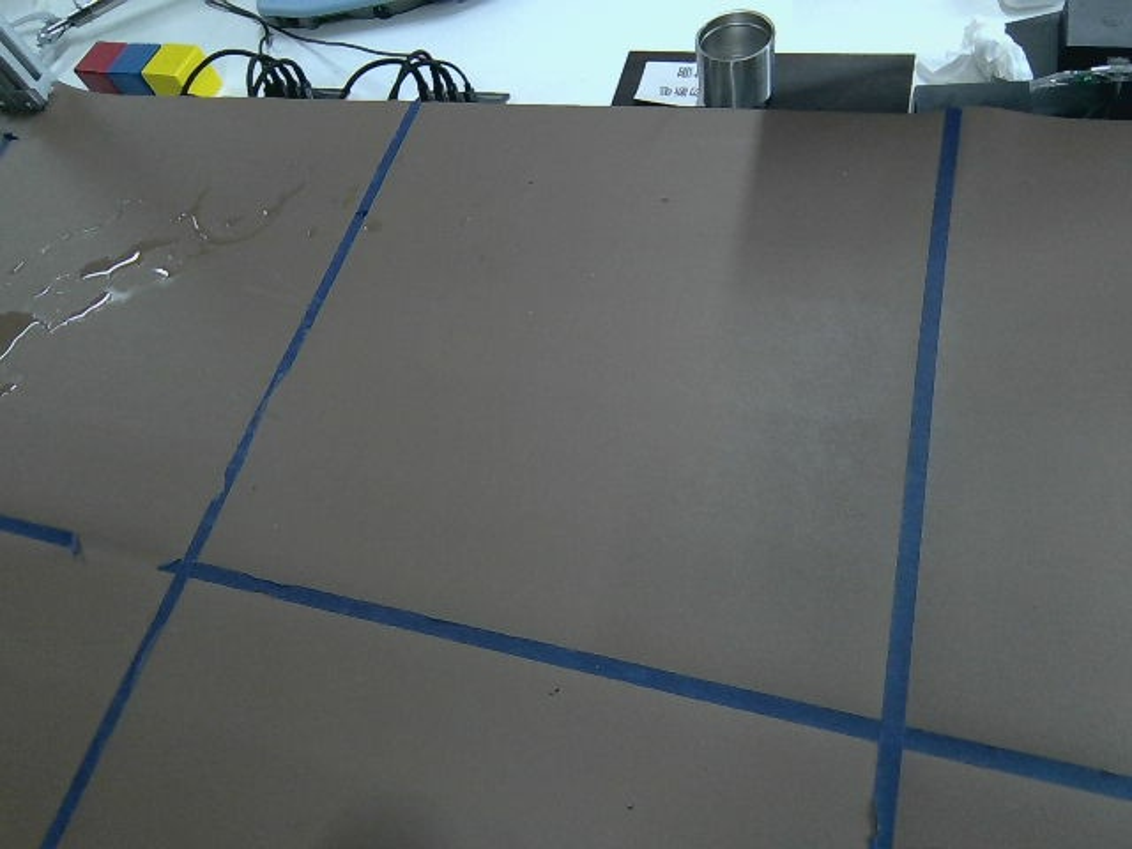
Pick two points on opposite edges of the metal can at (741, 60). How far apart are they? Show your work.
Actual size ≈ 5.4 cm
Opposite edges: (697, 60), (773, 60)
Size in pixels = 773 - 697 = 76 px
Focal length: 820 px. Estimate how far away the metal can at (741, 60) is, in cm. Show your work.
Depth = focal length * actual size / size in pixels = 820 * 5.4 / 76 = 58.3 cm
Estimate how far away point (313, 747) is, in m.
0.419
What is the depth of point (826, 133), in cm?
55.1
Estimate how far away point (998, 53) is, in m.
0.623
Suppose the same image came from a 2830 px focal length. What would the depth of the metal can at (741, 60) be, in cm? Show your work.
Depth = focal length * actual size / size in pixels = 2830 * 5.4 / 76 = 201.1 cm
